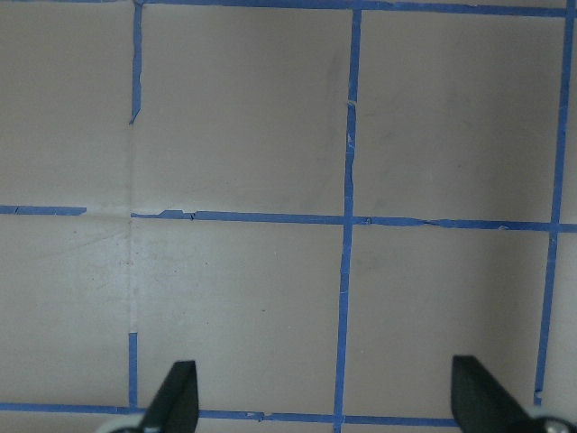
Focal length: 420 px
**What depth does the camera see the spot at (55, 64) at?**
18.5 inches

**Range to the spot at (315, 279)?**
19.2 inches

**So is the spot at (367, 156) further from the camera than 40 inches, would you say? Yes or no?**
no

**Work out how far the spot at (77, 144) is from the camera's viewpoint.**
18.8 inches

